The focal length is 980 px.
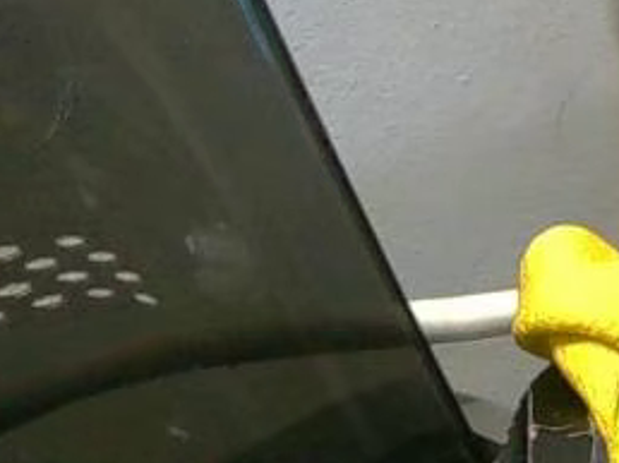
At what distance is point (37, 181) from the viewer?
0.32 meters

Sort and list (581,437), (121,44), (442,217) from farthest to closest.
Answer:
(442,217) → (121,44) → (581,437)

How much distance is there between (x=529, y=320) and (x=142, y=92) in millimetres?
248

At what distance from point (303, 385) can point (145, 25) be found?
0.13 m

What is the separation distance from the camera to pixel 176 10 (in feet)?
1.09

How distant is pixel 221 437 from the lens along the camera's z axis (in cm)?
35.0

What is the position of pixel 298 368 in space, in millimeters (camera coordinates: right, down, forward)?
(-3, 49, 357)

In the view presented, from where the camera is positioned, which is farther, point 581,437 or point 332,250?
point 332,250

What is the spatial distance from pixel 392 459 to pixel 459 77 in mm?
257

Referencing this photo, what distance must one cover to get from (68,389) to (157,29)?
0.391 ft

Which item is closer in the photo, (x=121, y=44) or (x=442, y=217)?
(x=121, y=44)

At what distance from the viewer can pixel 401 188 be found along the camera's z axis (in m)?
0.54

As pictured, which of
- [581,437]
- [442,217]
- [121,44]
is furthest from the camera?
[442,217]

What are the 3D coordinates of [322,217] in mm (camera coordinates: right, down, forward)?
(5, -5, 355)

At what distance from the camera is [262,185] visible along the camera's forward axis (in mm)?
346

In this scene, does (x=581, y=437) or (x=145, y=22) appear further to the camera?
(x=145, y=22)

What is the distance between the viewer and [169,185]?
33.5cm

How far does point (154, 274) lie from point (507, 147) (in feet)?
0.95

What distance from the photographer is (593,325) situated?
91mm

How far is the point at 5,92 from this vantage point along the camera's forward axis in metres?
0.31

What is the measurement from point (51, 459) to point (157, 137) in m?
0.11

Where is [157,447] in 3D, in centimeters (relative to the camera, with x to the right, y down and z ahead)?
(-5.1, 7.3, 34.3)

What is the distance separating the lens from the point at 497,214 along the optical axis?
0.57 meters
